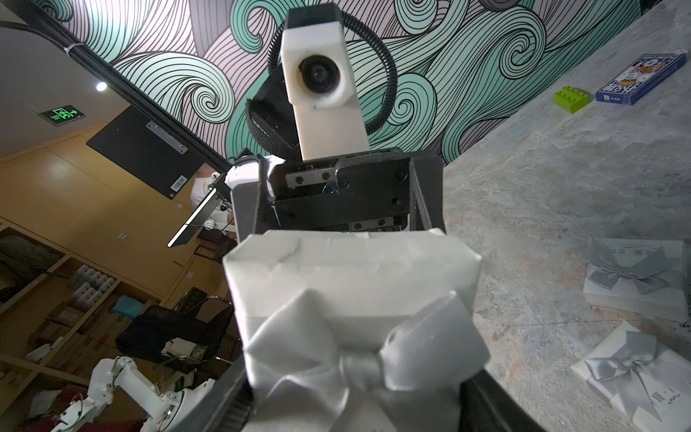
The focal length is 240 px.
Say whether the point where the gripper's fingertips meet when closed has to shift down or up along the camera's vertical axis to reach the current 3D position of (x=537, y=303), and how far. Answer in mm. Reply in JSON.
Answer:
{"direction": "down", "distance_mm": 70}

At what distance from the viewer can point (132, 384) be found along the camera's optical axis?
2.277 ft

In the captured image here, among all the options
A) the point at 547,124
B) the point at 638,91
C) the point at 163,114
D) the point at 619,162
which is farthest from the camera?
the point at 163,114

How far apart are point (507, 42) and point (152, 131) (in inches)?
39.42

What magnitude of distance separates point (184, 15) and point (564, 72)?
0.930 meters

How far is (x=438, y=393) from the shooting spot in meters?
0.068

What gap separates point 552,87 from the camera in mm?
588

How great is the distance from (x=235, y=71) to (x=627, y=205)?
0.791 metres

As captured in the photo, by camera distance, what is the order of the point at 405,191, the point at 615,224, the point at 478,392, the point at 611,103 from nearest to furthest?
the point at 478,392 < the point at 405,191 < the point at 615,224 < the point at 611,103

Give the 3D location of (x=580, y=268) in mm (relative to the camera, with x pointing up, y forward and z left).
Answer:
(-72, 339, -320)

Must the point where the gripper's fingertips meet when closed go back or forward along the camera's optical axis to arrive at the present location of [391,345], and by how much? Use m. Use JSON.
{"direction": "back", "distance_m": 0.030}

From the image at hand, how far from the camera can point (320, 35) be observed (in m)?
0.120

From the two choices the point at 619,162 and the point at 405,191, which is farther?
the point at 619,162

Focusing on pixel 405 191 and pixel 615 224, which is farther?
pixel 615 224

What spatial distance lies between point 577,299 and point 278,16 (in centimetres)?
73.0

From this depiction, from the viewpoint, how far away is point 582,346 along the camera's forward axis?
0.960 feet

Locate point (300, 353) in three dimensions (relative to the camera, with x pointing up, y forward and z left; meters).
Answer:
(-0.034, 0.064, 0.014)

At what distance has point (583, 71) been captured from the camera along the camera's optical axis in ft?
1.815

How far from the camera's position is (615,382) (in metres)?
0.256

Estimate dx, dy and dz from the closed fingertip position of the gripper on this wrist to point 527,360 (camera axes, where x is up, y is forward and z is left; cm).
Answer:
(-13.0, 22.4, -23.0)

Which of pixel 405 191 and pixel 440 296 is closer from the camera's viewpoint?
pixel 440 296

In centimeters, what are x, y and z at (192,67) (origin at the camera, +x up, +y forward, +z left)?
(32.9, 58.5, 38.5)

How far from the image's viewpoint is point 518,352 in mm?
330

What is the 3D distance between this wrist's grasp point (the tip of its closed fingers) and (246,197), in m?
0.101

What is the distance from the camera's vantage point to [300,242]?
76 mm

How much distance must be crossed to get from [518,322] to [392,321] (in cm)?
38.3

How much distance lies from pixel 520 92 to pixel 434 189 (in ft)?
2.318
